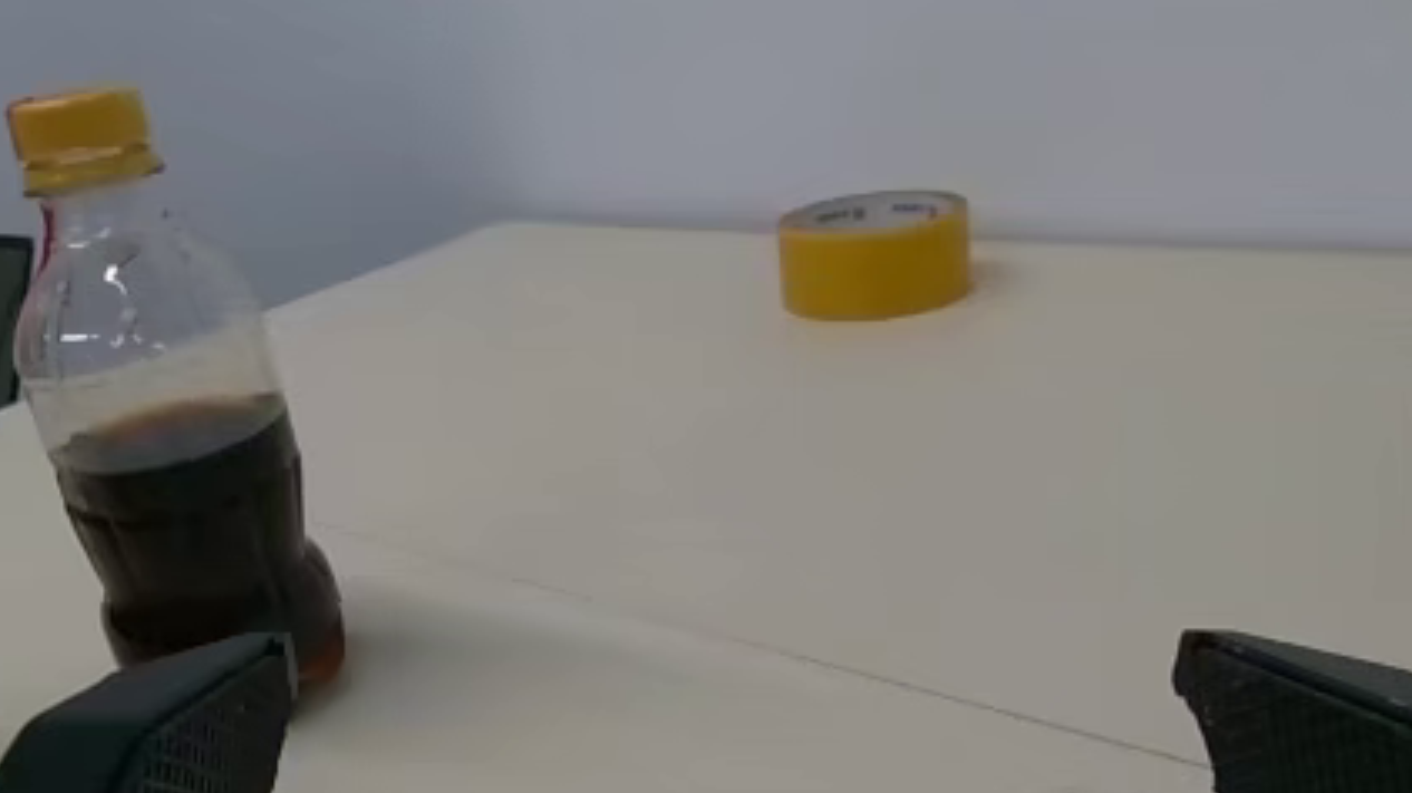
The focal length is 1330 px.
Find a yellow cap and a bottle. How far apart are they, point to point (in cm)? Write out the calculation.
Yellow cap: pixel (78, 138), depth ≈ 30.7 cm
Bottle: pixel (145, 373), depth ≈ 31.0 cm
Gap in the image plane ≈ 5.6 cm
Depth gap = 31.0 - 30.7 = 0.3 cm
Distance = √(gap in the image plane² + depth gap²) = √(5.6² + 0.3²) = 5.6 cm
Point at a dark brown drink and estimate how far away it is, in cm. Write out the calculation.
Location: (175, 490)
Edges: (104, 582), (301, 527)
Size in pixels = √((301 - 104)² + (582 - 527)²) = 205 px
Physical size ≈ 5.0 cm
Distance = focal length · physical size / size in pixels = 1330 · 5.0 / 205 = 32.4 cm
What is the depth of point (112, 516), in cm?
31.8
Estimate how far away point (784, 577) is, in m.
0.385
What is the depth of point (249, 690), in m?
0.091
